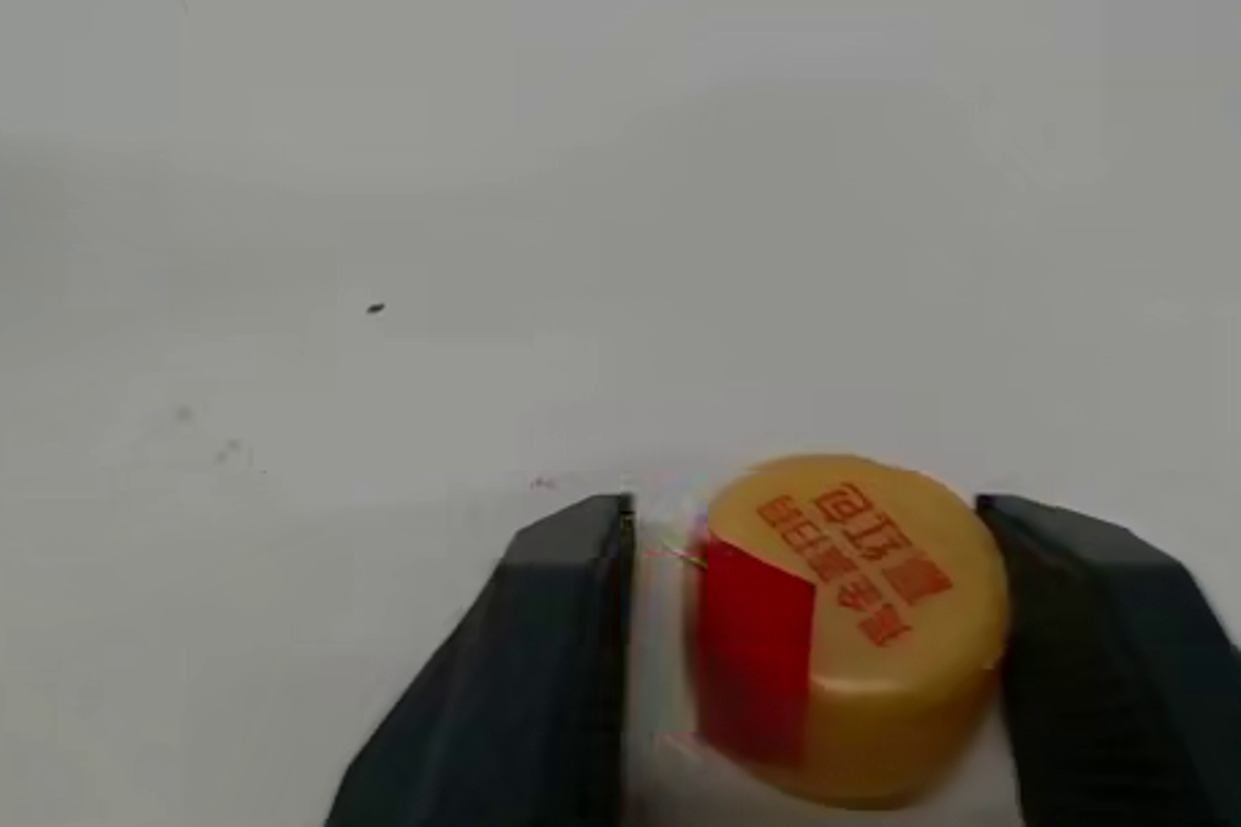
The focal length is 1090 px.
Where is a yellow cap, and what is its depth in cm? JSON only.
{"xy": [850, 605], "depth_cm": 8.6}
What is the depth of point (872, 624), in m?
0.09
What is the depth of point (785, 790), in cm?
9.1
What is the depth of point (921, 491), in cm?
9.4
